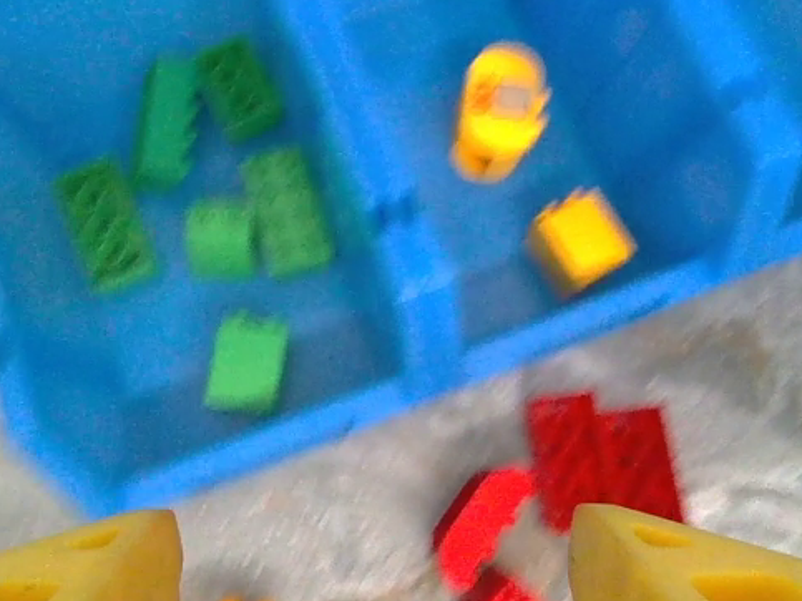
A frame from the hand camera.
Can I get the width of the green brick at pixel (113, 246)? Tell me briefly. The green brick at pixel (113, 246) is approximately 0.033 metres in width.
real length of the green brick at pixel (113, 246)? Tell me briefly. The longest side of the green brick at pixel (113, 246) is approximately 0.064 metres.
